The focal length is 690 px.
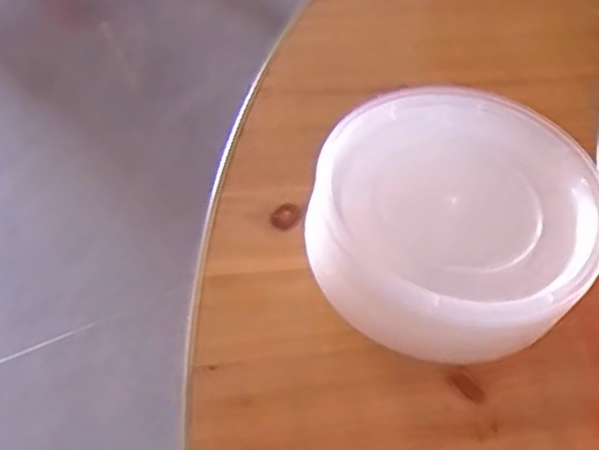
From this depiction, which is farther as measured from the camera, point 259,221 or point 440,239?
point 259,221

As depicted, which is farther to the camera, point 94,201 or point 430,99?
point 94,201

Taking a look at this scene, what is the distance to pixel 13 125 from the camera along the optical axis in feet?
5.275

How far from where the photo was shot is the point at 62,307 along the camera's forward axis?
129.1 cm

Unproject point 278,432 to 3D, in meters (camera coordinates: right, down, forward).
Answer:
(-0.012, 0.117, 0.386)

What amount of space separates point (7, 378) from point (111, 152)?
1.946 ft

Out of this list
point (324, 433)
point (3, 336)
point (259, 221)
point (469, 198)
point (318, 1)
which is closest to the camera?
point (324, 433)

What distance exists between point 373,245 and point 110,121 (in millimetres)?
1396

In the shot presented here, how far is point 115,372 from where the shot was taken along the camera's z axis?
1.220 m

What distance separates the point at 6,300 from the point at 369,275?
1.093 m

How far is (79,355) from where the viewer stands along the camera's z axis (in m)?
1.235

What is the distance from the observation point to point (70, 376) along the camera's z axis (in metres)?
1.220

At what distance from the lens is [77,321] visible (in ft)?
4.162

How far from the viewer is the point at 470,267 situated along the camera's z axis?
1.306 ft

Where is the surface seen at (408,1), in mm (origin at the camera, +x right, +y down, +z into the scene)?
(100, -205, 630)

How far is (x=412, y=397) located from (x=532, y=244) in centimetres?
11.5

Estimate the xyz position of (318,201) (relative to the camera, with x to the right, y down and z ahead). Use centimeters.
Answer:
(1.2, -1.4, 42.1)

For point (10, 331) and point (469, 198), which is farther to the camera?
point (10, 331)

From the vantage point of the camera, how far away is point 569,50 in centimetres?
61.2

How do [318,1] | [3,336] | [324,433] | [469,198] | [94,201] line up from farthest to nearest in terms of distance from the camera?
[94,201], [3,336], [318,1], [469,198], [324,433]

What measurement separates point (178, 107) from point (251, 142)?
1258 mm

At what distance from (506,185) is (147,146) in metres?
1.296

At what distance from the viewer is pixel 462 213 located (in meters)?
0.423
